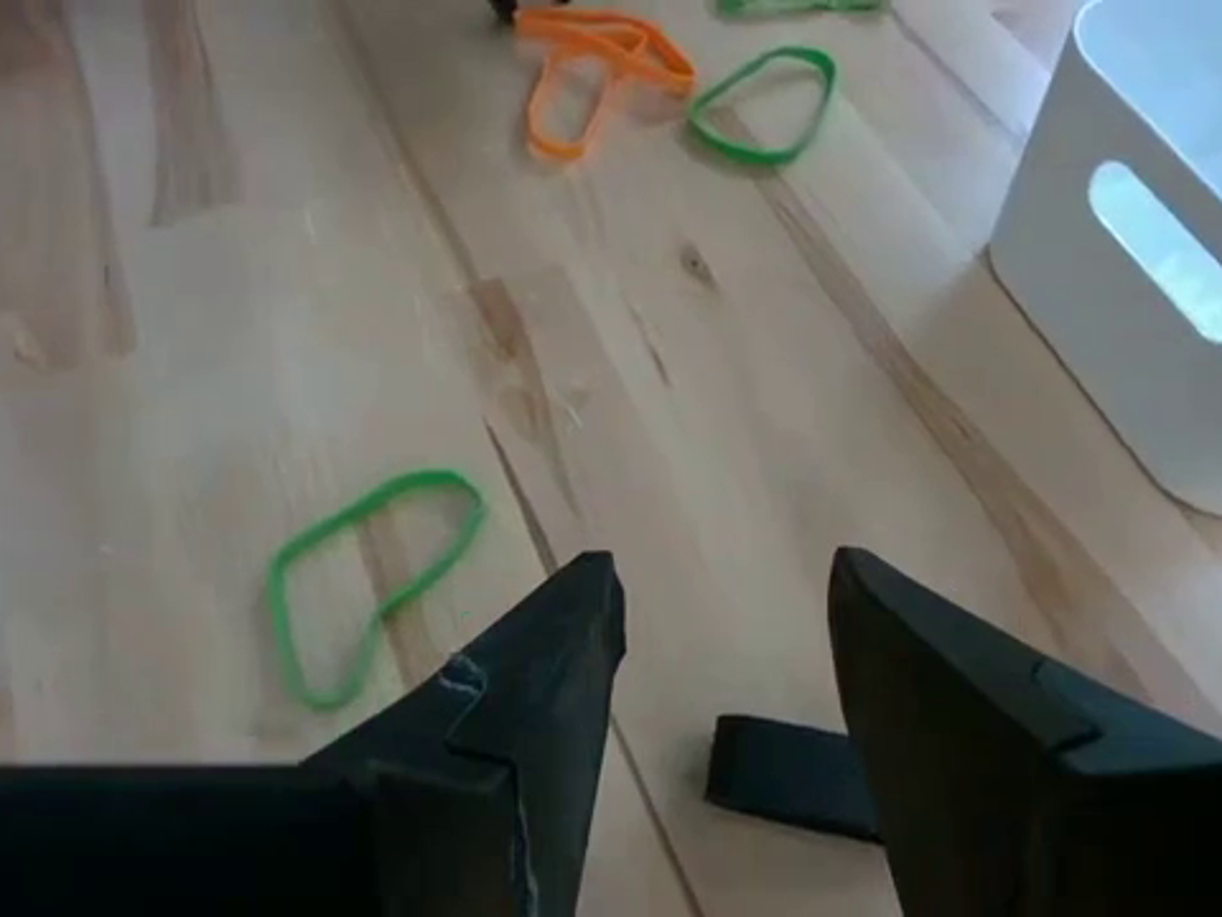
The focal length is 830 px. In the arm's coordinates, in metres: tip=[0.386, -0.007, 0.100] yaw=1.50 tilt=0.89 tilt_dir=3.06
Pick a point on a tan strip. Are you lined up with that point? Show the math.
Tan strip: pixel (49, 291)
Spot straight below the gripper: (700, 750)
Error right in the image ≈ -0.203 m
Error up in the image ≈ 0.135 m
Image right, in the arm's axes = (cos(yaw), sin(yaw)) = (cos(1.50), sin(1.50)) = (0.071, 0.997)
Image up, in the arm's axes = (-sin(yaw), cos(yaw)) = (-0.997, 0.071)
Move = error right × image right + error up × image up = -0.203 × (0.071, 0.997) + 0.135 × (-0.997, 0.071) = (-0.149, -0.193) m
New position = tip + move = (0.386, -0.007) + (-0.149, -0.193) = (0.237, -0.200) m
Length of the move = √((-0.149)² + (-0.193)²) = 0.244 m
Lined up (within 0.02 m)? 0.244 ≥ 0.02, so no
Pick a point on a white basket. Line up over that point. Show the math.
White basket: pixel (1220, 92)
Spot straight below the gripper: (700, 750)
Error right in the image ≈ 0.183 m
Error up in the image ≈ 0.210 m
Image right, in the arm's axes = (cos(yaw), sin(yaw)) = (cos(1.50), sin(1.50)) = (0.071, 0.997)
Image up, in the arm's axes = (-sin(yaw), cos(yaw)) = (-0.997, 0.071)
Move = error right × image right + error up × image up = 0.183 × (0.071, 0.997) + 0.210 × (-0.997, 0.071) = (-0.196, 0.197) m
New position = tip + move = (0.386, -0.007) + (-0.196, 0.197) = (0.190, 0.190) m
Length of the move = √((-0.196)² + 0.197²) = 0.278 m
Lined up to begin with (within 0.02 m)? 0.278 ≥ 0.02, so no
